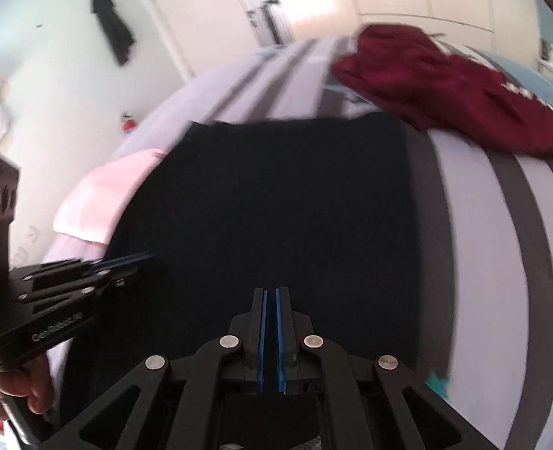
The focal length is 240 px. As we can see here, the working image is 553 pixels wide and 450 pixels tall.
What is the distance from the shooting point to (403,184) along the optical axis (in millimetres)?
161

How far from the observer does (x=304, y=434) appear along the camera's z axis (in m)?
0.087

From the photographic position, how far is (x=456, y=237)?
0.132 m

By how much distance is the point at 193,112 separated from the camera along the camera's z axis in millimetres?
421

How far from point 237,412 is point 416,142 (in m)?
0.261

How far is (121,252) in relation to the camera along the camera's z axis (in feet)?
0.627

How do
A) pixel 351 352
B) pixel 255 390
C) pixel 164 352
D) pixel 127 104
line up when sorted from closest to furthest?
pixel 255 390 → pixel 351 352 → pixel 164 352 → pixel 127 104

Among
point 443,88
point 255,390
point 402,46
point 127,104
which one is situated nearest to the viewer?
point 255,390

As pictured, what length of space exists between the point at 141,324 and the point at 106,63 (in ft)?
6.565

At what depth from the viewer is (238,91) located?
0.415 meters

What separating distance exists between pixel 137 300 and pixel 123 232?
0.268 ft

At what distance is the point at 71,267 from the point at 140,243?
72 millimetres

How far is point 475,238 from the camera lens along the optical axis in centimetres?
12.6

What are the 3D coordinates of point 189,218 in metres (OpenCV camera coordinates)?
(-0.075, -0.005, 0.198)

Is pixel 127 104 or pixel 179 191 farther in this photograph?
pixel 127 104

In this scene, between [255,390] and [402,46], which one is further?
[402,46]

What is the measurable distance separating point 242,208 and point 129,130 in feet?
5.882

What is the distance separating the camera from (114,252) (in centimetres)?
19.1

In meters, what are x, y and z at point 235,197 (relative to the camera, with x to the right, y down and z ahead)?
(-0.034, -0.023, 0.199)

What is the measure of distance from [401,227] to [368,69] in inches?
10.02

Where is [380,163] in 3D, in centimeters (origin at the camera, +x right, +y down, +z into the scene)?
(8.5, -5.1, 17.9)

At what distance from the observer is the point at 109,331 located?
14.3 centimetres

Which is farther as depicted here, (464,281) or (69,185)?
(69,185)
